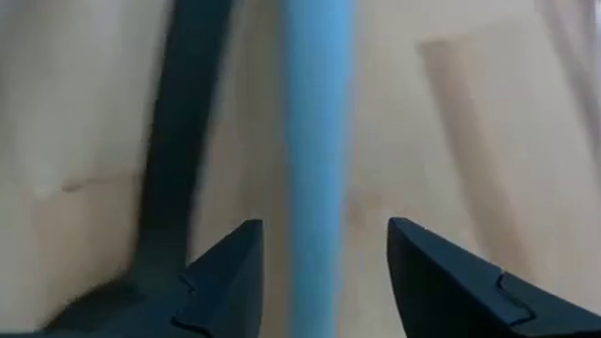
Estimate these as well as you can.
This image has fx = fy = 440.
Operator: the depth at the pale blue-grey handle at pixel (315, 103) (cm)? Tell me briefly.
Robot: Along the camera's viewing axis, the pale blue-grey handle at pixel (315, 103) is 13.1 cm out.
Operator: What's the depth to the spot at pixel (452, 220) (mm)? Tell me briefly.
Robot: The distance between the lens and the spot at pixel (452, 220) is 138 mm.
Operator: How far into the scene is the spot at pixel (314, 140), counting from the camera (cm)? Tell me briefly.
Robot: The depth of the spot at pixel (314, 140) is 13.2 cm.
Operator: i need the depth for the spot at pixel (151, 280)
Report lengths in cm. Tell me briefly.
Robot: The distance between the lens and the spot at pixel (151, 280) is 12.4 cm.
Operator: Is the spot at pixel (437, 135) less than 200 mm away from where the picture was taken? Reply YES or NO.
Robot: YES
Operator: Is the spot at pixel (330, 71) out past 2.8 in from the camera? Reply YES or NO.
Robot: YES
